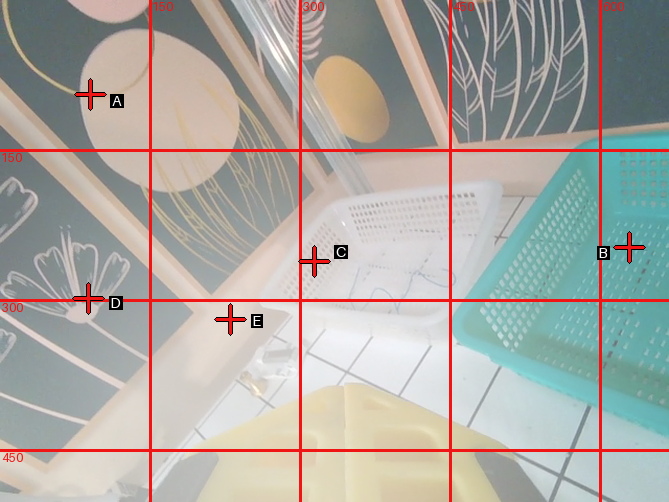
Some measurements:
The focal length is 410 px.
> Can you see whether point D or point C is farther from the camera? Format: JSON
{"value": "point C"}
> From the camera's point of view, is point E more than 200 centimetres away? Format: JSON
{"value": false}
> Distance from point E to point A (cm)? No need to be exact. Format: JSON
{"value_cm": 44}
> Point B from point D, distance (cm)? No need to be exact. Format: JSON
{"value_cm": 76}
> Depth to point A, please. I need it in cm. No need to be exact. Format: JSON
{"value_cm": 60}
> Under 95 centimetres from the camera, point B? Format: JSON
{"value": true}
